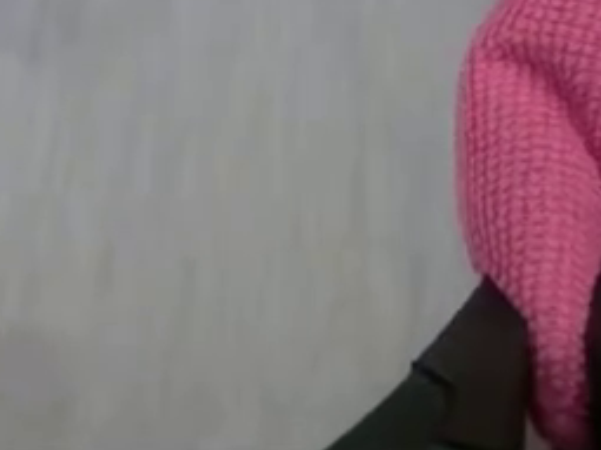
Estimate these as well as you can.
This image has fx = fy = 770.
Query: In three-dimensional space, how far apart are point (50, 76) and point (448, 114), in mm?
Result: 73
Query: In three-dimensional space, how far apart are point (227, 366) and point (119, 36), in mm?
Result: 64
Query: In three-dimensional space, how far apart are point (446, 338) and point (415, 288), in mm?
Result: 32
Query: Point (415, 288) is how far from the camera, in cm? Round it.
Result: 11
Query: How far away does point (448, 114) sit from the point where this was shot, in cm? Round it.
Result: 12
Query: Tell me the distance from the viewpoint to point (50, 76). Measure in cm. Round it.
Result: 15
